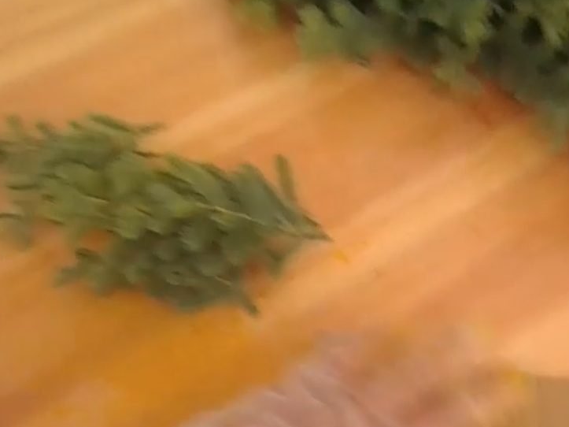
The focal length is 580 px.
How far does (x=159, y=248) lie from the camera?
1.059ft

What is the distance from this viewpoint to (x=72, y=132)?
1.289 feet

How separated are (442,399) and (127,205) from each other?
188 mm

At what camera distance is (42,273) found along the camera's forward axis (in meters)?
0.369

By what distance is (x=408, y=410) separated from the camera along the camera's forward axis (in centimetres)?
22.2

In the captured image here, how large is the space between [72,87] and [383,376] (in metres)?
0.319

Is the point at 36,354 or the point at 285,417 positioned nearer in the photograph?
the point at 285,417

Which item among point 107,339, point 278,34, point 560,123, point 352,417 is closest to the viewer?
point 352,417

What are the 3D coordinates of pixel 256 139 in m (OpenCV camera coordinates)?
(-0.021, -0.053, 0.420)

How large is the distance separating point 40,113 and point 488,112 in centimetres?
32.0

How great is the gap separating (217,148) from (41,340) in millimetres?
170

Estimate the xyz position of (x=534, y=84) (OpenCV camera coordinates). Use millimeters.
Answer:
(178, -92, 426)

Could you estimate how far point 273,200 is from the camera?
35.8 cm

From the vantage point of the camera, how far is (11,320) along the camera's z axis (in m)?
0.357

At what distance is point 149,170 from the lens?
0.358 meters

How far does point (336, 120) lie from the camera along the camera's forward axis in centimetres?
43.6

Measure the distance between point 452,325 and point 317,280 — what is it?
0.082 meters

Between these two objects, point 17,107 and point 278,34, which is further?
point 278,34

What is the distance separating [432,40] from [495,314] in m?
0.206

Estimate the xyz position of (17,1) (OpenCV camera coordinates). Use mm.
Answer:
(-265, -210, 568)

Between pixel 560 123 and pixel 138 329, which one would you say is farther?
pixel 560 123

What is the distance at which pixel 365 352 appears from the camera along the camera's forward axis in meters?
0.238

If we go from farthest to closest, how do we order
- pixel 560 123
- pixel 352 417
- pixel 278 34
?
1. pixel 278 34
2. pixel 560 123
3. pixel 352 417
